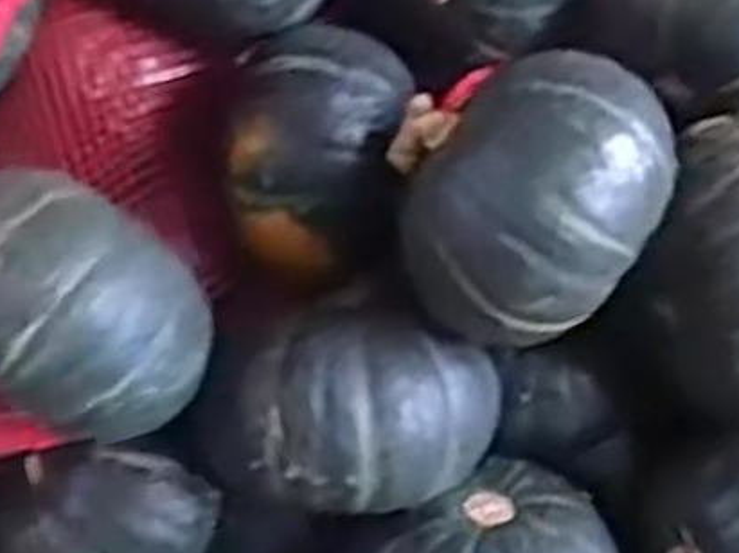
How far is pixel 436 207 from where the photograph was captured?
419 millimetres

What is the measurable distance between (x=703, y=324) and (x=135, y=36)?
223mm

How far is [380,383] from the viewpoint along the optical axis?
0.436 metres

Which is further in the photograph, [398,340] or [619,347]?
[619,347]

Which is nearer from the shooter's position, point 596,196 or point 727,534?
point 596,196

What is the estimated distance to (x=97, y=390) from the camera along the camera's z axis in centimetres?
40.4

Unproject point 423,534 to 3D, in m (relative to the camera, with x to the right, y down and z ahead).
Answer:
(0.018, 0.086, 0.459)

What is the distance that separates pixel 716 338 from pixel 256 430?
0.156 meters

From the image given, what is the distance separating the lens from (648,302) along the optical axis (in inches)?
19.07

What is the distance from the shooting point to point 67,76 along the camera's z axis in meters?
0.490

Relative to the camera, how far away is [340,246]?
463 millimetres

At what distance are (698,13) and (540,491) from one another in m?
0.174

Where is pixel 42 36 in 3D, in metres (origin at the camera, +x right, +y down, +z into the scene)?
(-0.115, -0.085, 0.486)

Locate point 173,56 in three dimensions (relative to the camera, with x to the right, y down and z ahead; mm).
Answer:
(-71, -79, 496)

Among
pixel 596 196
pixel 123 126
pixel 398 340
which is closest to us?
pixel 596 196

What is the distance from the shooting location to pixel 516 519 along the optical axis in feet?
1.523

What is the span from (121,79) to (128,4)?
2.8 centimetres

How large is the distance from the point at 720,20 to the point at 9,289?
24.3 cm

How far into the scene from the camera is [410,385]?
1.437 feet

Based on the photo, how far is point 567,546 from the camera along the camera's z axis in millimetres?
459

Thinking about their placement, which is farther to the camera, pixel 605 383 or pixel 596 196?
pixel 605 383

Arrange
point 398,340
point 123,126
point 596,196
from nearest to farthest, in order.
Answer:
1. point 596,196
2. point 398,340
3. point 123,126

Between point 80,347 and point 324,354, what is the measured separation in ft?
0.264
